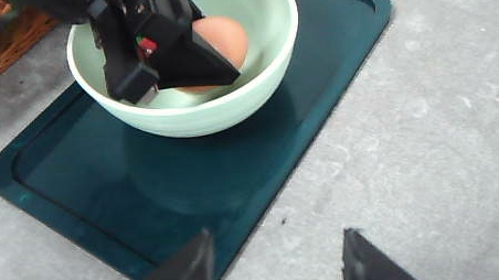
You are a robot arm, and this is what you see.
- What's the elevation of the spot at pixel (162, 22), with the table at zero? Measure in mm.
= 101
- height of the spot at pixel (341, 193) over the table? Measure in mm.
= 0
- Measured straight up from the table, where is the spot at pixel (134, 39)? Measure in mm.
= 95
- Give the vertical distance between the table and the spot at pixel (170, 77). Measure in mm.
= 57
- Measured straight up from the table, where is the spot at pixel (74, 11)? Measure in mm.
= 103
